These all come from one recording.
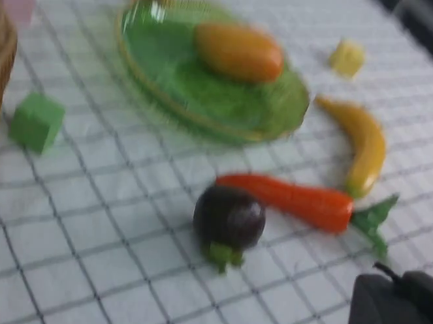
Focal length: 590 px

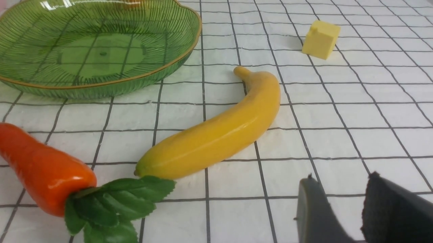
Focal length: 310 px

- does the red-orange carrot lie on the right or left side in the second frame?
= left
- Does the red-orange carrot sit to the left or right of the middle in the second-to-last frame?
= right
